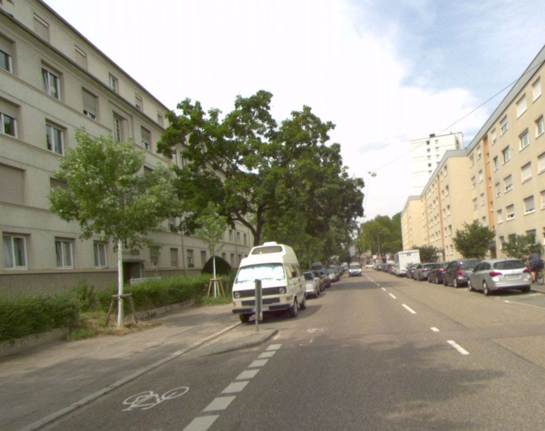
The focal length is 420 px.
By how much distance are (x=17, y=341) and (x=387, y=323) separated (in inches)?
342

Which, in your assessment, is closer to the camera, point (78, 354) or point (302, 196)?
point (78, 354)

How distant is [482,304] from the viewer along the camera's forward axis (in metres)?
12.8

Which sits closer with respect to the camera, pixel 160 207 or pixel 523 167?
pixel 160 207

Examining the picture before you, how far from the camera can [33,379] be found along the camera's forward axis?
8.60 meters

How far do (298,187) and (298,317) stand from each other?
13.9m

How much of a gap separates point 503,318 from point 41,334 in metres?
11.7

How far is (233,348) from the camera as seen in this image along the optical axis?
30.4 feet

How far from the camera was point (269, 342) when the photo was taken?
944cm

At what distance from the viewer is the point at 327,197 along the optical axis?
24901 millimetres

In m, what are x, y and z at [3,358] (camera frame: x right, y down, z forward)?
(-5.73, 3.24, 10.56)

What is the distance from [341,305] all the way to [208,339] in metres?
7.05

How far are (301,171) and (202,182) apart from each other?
7.34 m

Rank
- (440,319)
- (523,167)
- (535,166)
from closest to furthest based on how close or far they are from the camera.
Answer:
(440,319)
(535,166)
(523,167)

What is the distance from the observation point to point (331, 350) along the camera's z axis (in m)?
7.98

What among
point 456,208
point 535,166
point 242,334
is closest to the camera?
point 242,334

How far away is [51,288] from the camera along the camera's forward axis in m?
23.4

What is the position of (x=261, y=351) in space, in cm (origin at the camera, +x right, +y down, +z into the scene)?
(-17, 282, 867)

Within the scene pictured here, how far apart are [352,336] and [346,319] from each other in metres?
3.21

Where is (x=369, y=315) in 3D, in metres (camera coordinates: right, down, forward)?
(3.01, 3.05, 12.20)

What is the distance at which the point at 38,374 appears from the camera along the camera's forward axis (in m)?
8.90

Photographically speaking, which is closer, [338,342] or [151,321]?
[338,342]

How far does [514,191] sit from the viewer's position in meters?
34.7
